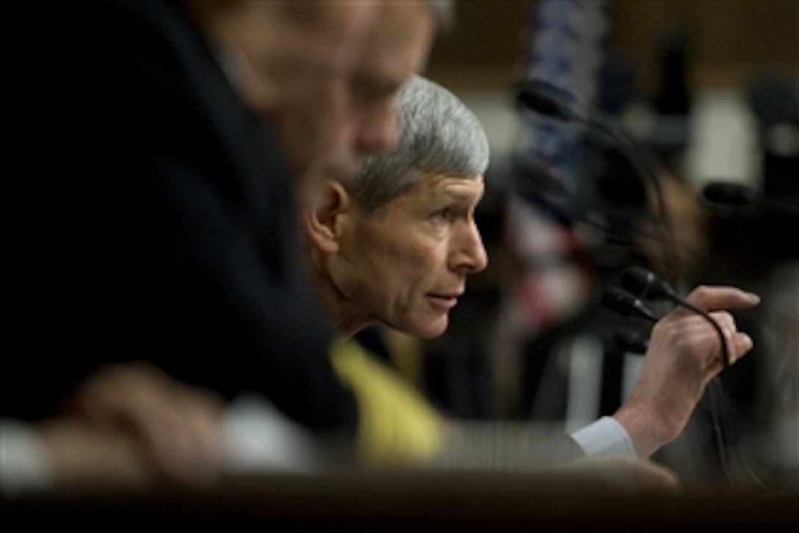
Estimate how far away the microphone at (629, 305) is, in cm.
499.3
